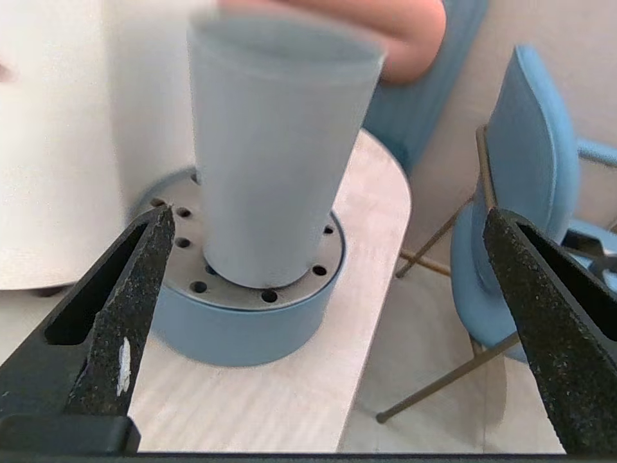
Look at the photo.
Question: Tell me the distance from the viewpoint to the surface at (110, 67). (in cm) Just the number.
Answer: 18.6

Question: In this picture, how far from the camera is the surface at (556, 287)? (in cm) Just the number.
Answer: 9.3

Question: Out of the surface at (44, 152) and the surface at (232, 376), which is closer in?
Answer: surface at (44, 152)

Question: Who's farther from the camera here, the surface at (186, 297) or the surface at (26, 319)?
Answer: surface at (26, 319)

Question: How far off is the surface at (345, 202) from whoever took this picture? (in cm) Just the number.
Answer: 40.9

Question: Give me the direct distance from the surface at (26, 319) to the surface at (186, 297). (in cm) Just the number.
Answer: 11.8

